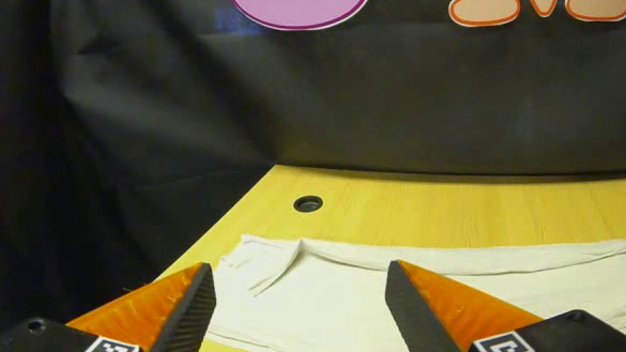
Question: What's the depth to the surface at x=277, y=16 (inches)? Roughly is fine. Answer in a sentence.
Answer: Measured from the camera, the surface at x=277, y=16 is 19 in away.

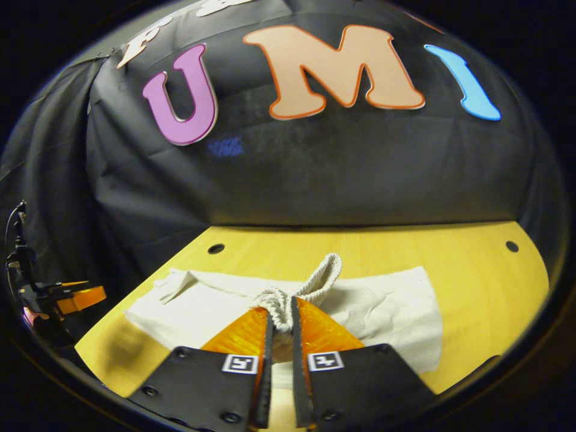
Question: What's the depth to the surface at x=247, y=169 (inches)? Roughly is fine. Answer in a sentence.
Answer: Measured from the camera, the surface at x=247, y=169 is 20 in away.

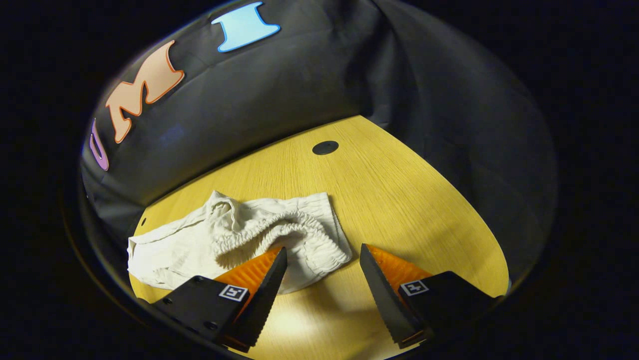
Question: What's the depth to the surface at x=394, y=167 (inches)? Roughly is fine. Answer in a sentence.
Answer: Measured from the camera, the surface at x=394, y=167 is 9 in away.

